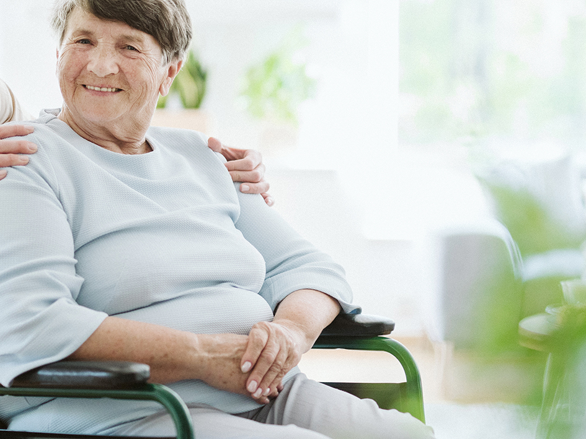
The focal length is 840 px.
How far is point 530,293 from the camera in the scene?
0.90ft

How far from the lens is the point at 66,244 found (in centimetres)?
131

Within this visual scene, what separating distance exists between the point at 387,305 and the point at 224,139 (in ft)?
4.11

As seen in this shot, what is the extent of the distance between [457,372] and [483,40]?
4.88 meters

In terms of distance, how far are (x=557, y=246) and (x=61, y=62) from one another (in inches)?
52.6

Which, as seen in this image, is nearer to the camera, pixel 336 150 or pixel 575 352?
pixel 575 352

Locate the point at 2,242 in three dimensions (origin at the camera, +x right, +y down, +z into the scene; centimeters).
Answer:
(-42, 3, 125)

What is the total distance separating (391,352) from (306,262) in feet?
0.88

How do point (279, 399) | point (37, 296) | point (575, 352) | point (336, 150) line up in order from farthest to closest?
point (336, 150) → point (279, 399) → point (37, 296) → point (575, 352)

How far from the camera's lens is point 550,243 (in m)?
0.29

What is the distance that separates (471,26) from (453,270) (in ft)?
7.56

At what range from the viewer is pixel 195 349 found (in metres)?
1.29

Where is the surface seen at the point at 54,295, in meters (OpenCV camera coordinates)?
(-0.34, 0.11, 1.22)

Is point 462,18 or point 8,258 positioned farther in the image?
point 462,18

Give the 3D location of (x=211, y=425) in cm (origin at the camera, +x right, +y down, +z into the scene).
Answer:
(-12, 30, 124)

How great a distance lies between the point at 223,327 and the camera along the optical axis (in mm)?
1392

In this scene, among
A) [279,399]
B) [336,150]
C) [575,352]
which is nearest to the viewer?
[575,352]

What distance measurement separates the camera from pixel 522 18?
487cm

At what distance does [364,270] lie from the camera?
14.4 feet

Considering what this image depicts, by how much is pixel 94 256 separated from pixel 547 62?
4108 mm

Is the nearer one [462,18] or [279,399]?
[279,399]

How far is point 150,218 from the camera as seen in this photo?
1426mm

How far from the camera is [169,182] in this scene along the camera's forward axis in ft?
4.98
